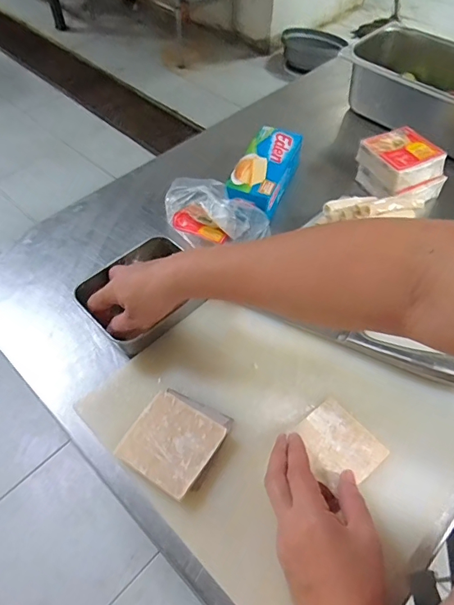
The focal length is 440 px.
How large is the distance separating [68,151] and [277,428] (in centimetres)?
221.4

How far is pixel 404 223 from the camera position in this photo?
0.29 m

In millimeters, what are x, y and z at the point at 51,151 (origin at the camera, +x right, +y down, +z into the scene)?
(-891, -768, 2246)

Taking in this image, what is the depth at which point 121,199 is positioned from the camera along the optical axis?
65.1cm

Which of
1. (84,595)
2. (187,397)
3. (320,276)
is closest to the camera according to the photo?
(320,276)

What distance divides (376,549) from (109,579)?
1054 millimetres

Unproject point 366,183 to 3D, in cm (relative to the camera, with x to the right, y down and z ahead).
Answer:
(20.8, -17.8, 65.8)

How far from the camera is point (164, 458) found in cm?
39.6

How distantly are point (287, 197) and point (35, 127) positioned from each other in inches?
83.24

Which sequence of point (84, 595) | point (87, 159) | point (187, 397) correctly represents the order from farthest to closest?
point (87, 159) → point (84, 595) → point (187, 397)

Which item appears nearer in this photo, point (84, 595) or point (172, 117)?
point (84, 595)

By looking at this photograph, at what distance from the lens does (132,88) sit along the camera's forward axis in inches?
102.55

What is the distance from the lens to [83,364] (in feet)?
1.61

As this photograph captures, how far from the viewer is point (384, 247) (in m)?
0.28

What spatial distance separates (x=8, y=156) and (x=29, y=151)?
0.11 m

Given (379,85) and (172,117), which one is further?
(172,117)

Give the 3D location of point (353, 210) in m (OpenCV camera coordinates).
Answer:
(0.159, -0.116, 0.554)

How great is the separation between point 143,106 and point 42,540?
2232 mm

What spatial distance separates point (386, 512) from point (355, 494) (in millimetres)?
56

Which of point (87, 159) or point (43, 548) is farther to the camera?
point (87, 159)

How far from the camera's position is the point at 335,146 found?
0.79 meters

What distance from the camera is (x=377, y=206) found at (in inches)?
21.30

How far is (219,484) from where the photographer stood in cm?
39.5
